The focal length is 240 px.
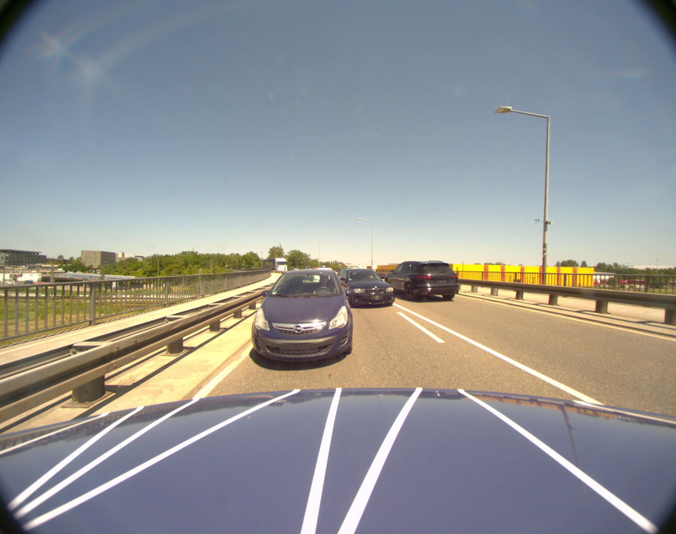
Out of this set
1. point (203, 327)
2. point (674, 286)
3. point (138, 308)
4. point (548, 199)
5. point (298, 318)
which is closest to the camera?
point (298, 318)

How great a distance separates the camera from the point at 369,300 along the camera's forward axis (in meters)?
8.31

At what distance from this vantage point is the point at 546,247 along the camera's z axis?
36.6 ft

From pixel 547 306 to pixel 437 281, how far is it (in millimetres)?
3843

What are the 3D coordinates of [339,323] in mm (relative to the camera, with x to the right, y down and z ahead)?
(0, 854, 3782)

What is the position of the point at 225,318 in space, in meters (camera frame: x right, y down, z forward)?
(-2.43, 1.04, 5.05)

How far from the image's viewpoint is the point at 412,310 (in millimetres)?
8486

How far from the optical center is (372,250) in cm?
3664

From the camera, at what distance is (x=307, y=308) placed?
4.17m

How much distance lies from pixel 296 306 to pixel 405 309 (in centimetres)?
568

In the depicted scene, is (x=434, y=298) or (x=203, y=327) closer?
(x=203, y=327)

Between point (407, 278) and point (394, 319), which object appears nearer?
point (394, 319)

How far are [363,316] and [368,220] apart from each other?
100 ft

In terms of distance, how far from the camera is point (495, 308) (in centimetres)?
858

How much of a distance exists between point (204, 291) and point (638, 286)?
15530 mm

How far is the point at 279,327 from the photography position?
3.48m

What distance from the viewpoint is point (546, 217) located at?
11196 mm

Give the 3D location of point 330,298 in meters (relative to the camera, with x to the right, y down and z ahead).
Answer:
(-0.21, 0.67, 5.47)

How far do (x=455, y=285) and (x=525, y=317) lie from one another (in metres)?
2.30

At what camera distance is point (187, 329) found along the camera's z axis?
3.63 meters

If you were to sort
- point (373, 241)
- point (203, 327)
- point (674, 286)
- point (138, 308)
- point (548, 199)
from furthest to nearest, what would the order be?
point (373, 241) → point (548, 199) → point (674, 286) → point (138, 308) → point (203, 327)

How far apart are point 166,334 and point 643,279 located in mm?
13005

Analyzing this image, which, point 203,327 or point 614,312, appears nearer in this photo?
point 203,327
